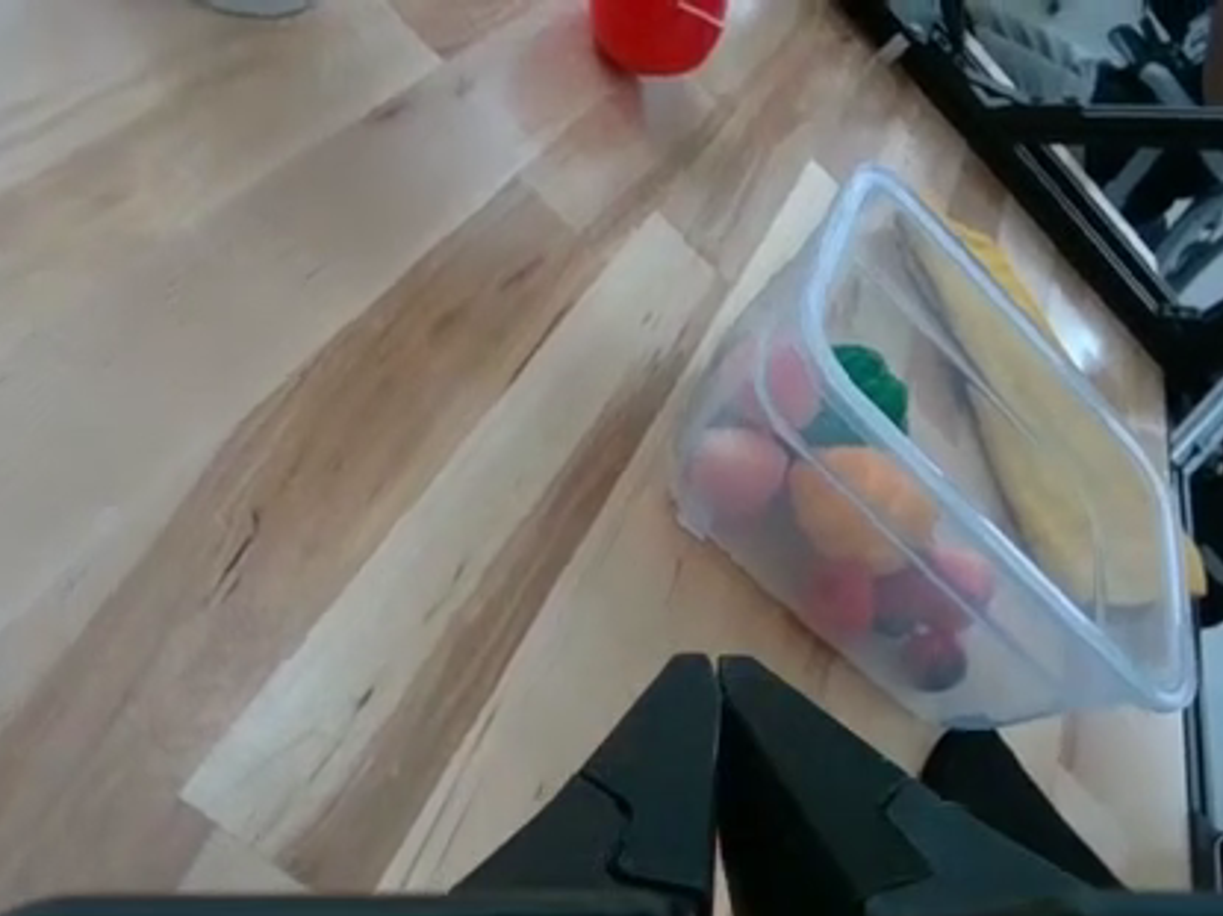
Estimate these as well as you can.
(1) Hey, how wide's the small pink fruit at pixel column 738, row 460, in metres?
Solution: That'd be about 0.028m.
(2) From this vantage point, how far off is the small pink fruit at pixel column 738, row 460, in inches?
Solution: I'd estimate 10.9in.
